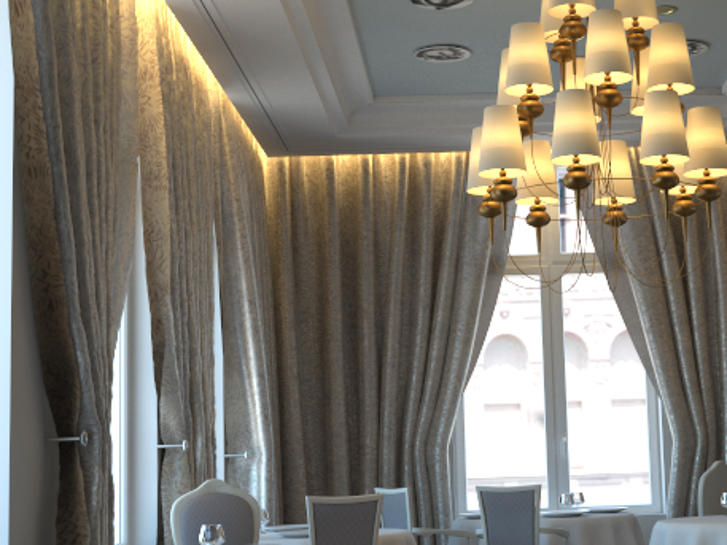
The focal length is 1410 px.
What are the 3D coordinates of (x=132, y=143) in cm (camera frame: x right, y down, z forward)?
(-126, -71, 796)

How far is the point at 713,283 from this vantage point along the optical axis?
1248 centimetres

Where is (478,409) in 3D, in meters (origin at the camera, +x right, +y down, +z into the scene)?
(1.56, 1.87, 19.19)

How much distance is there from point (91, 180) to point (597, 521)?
539 cm

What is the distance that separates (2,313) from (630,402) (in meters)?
13.9

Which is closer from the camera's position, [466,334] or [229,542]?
[229,542]

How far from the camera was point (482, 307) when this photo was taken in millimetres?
12631

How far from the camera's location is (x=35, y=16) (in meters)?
6.42

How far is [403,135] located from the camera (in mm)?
12056

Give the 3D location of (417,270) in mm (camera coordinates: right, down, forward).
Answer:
(485, -14, 12577)

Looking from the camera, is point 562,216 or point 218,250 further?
point 562,216

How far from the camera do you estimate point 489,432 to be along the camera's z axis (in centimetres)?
1913

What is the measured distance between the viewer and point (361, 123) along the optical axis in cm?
1198

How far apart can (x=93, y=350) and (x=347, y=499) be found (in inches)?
88.3

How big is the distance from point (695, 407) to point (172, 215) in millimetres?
5414

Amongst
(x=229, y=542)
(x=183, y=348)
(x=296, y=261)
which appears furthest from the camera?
(x=296, y=261)

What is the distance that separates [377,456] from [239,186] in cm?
283

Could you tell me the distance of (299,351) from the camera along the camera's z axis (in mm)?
12757

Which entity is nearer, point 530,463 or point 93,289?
point 93,289

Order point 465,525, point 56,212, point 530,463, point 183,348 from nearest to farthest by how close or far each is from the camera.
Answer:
1. point 56,212
2. point 183,348
3. point 465,525
4. point 530,463

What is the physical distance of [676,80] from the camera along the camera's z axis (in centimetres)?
738

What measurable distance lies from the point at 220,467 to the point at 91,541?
15.8 feet

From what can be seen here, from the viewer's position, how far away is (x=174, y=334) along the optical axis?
28.7 ft
